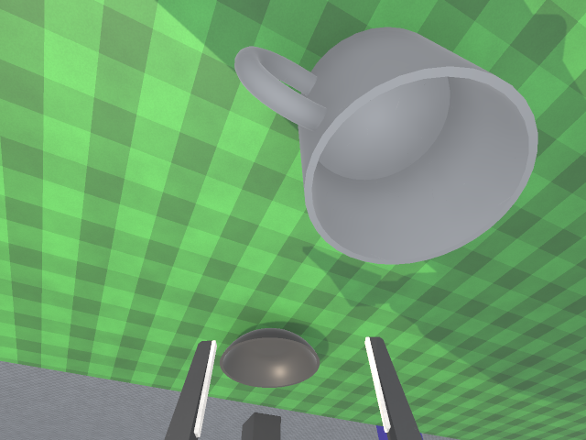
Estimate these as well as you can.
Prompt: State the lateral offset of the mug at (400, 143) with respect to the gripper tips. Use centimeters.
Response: right 6.7 cm

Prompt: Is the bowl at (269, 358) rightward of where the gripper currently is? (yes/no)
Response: no

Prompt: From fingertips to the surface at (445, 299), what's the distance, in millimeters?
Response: 213 mm

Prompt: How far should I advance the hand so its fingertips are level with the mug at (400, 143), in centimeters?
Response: 10.1 cm

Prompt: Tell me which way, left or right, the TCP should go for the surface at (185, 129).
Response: left

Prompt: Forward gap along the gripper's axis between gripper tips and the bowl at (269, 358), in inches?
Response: 4.3 in

